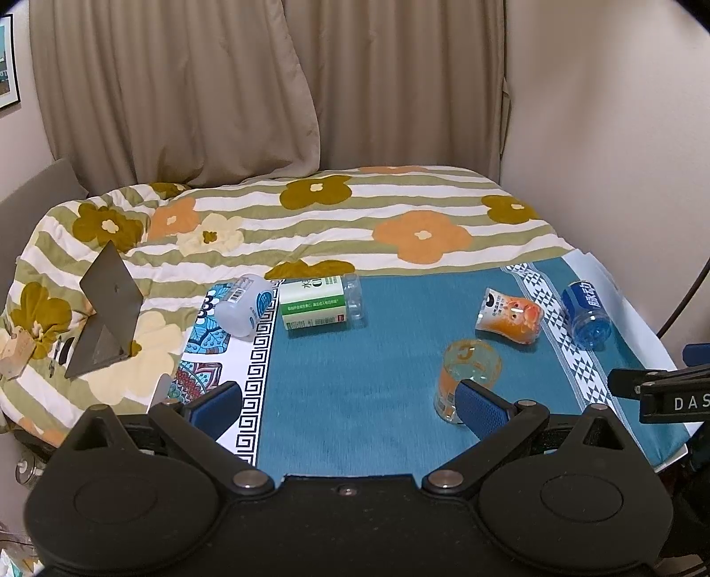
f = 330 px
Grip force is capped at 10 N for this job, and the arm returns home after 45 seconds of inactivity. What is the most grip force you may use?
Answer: 10 N
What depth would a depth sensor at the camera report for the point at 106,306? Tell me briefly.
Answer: Roughly 61.0 cm.
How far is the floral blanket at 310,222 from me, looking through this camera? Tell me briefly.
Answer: Somewhere near 102.6 cm.
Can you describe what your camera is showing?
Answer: Your black gripper is over a teal cloth with several small items on it, in front of a bed with a striped, flowered cover and closed curtains.
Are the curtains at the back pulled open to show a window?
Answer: No, they're closed.
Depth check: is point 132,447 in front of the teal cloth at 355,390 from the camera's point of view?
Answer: yes
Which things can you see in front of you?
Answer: Curtains, a flowered bedspread, a teal cloth, a laptop-like grey object, a green and white box, a drinking glass, an orange packet and plastic bottles.
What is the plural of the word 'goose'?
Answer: Geese
